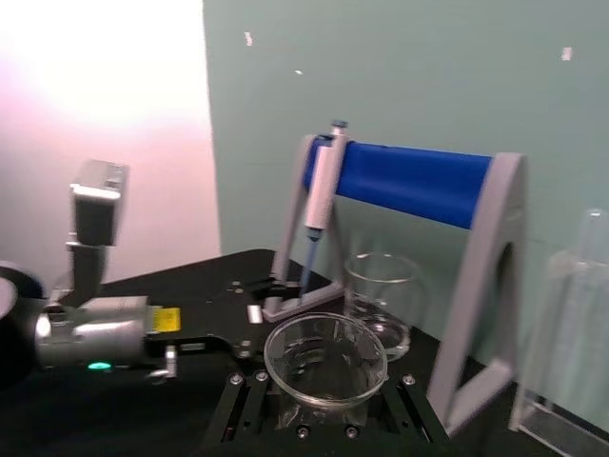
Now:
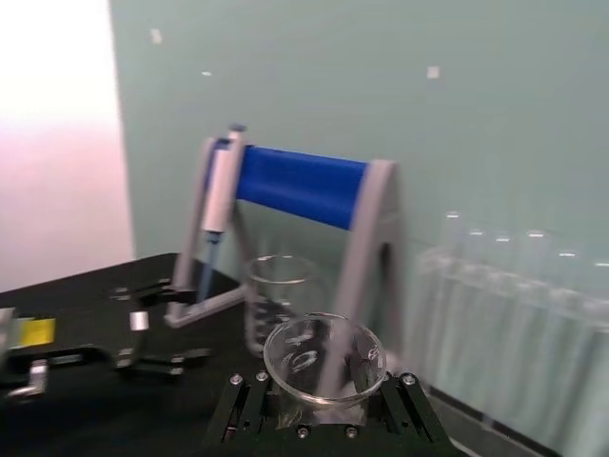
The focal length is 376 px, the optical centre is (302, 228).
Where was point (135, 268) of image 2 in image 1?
[232, 263]
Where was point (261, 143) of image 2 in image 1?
[360, 139]
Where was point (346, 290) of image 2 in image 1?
[465, 292]
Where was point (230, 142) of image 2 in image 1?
[333, 138]
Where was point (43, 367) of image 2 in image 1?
[174, 353]
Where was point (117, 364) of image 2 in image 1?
[238, 354]
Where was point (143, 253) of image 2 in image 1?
[229, 249]
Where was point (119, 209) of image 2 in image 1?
[209, 207]
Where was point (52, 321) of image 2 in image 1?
[178, 310]
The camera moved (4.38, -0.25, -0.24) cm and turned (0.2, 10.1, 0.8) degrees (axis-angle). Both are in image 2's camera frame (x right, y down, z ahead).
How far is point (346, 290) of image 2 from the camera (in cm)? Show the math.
Match in image 1: (465, 292)
Lens distortion: small
Corrected for the turn = (465, 292) rotated by (-0.2, -10.1, -0.8) degrees = (392, 288)
Disparity in x = 392 - 346 = 46 px
Pixels from centre = 392 - 302 = 90 px
Depth = (focal length × move right - pixels from centre × move ahead) / disparity = (376 × 4.38 - 90 × (-0.24)) / 46 = (1646.88 - (-21.6)) / 46 = 1668.48 / 46 = 36.3 cm
